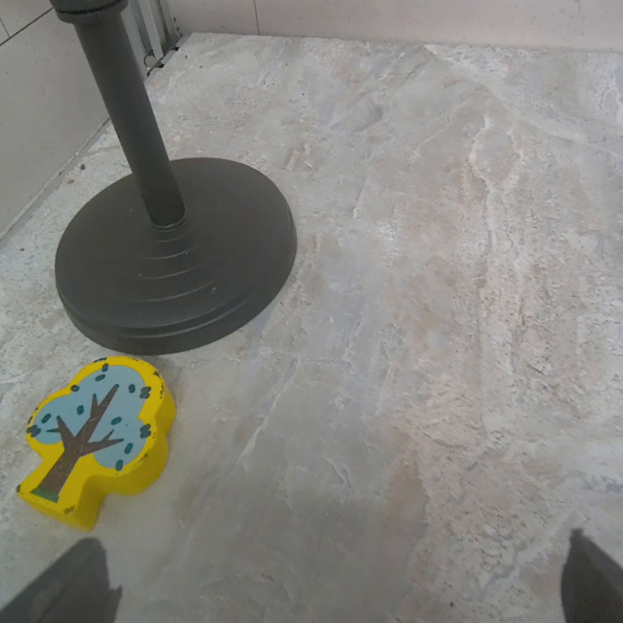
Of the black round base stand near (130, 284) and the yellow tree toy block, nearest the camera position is the yellow tree toy block.
